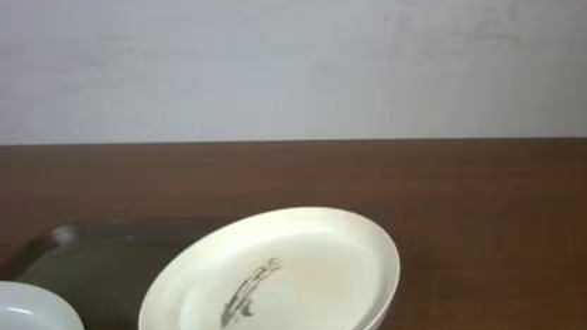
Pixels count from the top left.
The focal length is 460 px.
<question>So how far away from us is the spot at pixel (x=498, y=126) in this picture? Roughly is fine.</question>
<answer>Its depth is about 58 centimetres.</answer>
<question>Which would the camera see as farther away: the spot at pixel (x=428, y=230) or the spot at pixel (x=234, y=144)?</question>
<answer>The spot at pixel (x=234, y=144), it's more distant.</answer>
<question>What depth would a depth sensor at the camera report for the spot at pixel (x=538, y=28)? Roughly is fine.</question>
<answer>52 centimetres from the camera.</answer>
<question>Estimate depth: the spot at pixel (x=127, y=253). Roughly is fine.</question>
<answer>It's roughly 44 centimetres from the lens.</answer>
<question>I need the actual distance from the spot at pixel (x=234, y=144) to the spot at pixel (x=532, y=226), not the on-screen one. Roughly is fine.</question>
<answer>About 40 centimetres.</answer>
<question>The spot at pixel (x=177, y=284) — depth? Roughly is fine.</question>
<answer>That's 37 centimetres.</answer>
